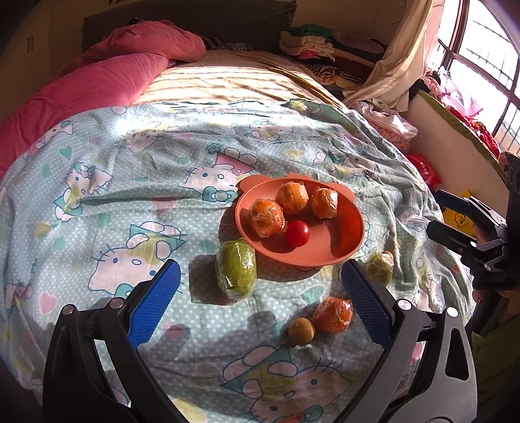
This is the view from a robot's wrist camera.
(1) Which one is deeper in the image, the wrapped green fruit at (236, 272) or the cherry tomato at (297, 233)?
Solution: the cherry tomato
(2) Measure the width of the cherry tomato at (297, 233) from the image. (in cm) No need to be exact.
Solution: about 3cm
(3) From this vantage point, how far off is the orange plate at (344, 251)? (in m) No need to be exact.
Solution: about 0.21m
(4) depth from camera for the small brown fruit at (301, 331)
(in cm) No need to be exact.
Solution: about 15cm
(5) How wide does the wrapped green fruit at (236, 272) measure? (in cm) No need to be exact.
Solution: about 4cm
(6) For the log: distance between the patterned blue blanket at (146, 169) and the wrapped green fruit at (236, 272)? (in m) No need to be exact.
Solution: about 0.20m
